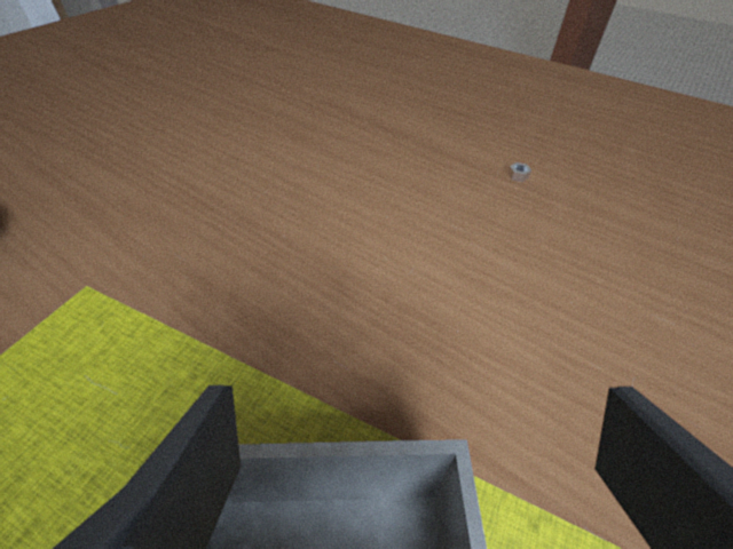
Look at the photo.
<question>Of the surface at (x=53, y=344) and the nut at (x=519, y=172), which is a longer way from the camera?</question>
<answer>nut at (x=519, y=172)</answer>
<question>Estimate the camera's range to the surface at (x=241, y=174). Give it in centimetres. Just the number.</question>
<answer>43.9</answer>
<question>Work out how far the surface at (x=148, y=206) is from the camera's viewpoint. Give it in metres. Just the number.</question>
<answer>0.402</answer>
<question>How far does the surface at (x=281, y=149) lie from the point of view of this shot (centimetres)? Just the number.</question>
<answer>47.2</answer>
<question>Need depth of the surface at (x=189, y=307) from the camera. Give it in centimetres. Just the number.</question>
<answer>32.2</answer>
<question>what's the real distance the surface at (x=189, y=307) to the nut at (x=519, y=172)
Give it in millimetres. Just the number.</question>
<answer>343</answer>
